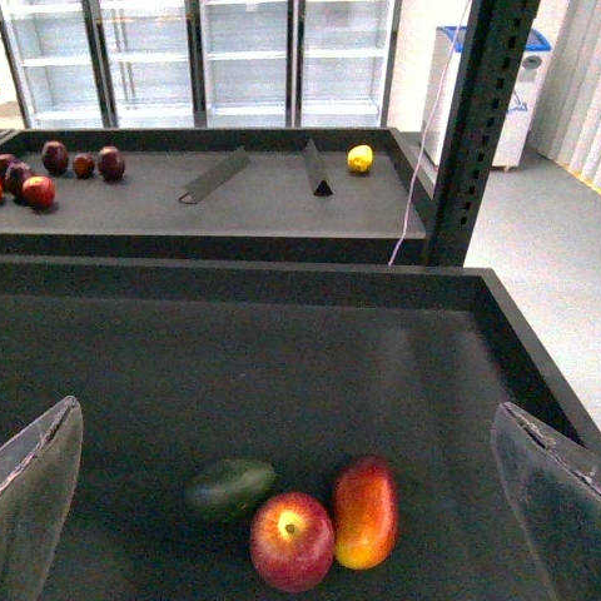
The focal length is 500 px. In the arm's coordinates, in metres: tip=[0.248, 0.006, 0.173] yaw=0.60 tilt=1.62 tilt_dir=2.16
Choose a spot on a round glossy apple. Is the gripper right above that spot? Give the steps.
Round glossy apple: at (291, 526)
Spot straight below the gripper: below the picture
Offset right in the picture ≈ 0.024 m
Offset up in the picture ≈ 0.230 m
Picture right, in the arm's axes = (cos(yaw), sin(yaw)) = (cos(0.60), sin(0.60)) = (0.825, 0.565)
Picture up, in the arm's axes = (-sin(yaw), cos(yaw)) = (-0.565, 0.825)
Move = offset right · picture right + offset up · picture up = 0.024 · (0.825, 0.565) + 0.230 · (-0.565, 0.825) = (-0.110, 0.203) m
Target = tip + move = (0.248, 0.006) + (-0.110, 0.203) = (0.138, 0.209) m
Length of the move = √((-0.110)² + 0.203²) = 0.231 m
Lined up (within 0.02 m)? 0.231 ≥ 0.02, so no
